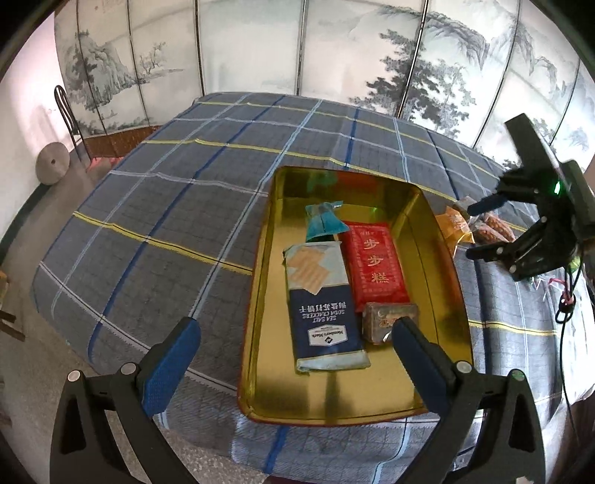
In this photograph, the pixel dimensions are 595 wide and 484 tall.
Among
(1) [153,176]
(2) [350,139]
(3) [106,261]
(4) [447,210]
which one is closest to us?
(3) [106,261]

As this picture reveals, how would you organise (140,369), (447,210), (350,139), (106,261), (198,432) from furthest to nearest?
(350,139), (447,210), (106,261), (198,432), (140,369)

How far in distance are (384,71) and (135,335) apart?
1153mm

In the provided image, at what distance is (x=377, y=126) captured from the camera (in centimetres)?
45.5

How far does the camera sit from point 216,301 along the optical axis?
7.81 inches

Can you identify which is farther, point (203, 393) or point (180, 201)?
point (180, 201)

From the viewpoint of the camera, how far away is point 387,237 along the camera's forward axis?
236mm

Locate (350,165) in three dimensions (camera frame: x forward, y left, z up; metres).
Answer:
(0.337, -0.085, 0.139)

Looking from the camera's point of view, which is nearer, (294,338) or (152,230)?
(294,338)

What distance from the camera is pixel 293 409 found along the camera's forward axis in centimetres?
14.9

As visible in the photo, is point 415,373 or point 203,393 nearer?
point 415,373

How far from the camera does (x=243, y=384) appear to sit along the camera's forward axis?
11.7 centimetres

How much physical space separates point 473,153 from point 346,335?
0.669m

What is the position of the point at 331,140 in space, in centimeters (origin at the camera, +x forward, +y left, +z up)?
(38.2, -6.5, 20.5)

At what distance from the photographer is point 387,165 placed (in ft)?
1.150

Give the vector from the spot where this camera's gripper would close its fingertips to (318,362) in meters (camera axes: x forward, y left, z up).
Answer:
(0.028, -0.017, -0.048)

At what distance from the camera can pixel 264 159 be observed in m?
0.329

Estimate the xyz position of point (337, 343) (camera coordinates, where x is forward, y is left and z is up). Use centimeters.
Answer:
(16.7, -3.2, -7.0)

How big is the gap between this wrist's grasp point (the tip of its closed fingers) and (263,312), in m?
0.070

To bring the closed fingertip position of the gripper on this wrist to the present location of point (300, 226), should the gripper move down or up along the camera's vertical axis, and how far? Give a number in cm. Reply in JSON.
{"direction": "up", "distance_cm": 6.3}

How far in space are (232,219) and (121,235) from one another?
15.6 centimetres

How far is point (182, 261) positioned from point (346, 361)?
0.185 meters

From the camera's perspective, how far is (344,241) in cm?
23.3

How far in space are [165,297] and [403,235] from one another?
27.4 centimetres

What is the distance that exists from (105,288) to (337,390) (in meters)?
0.261

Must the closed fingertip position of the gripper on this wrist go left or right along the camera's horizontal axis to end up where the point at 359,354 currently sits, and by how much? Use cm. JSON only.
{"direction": "right", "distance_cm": 5.0}

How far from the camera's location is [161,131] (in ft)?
1.309
